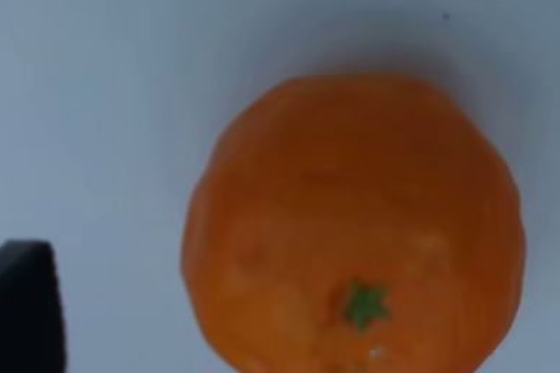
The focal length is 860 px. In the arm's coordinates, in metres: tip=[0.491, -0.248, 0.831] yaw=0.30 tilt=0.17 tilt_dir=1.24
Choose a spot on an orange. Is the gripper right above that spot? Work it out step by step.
Orange: at (352, 246)
Going straight down, the gripper lands at: (356, 162)
Offset right in the picture: about -0.001 m
Offset up in the picture: about -0.014 m
Picture right, in the arm's axes = (cos(yaw), sin(yaw)) = (cos(0.30), sin(0.30)) = (0.955, 0.296)
Picture up, in the arm's axes = (-sin(yaw), cos(yaw)) = (-0.296, 0.955)
Move = offset right * picture right + offset up * picture up = -0.001 * (0.955, 0.296) + (-0.014) * (-0.296, 0.955) = (0.003, -0.014) m
New position = tip + move = (0.491, -0.248) + (0.003, -0.014) = (0.494, -0.262) m
Distance to move = sqrt(0.003^2 + (-0.014)^2) = 0.014 m
Lined up (within 0.02 m)? 0.014 < 0.02, so yes
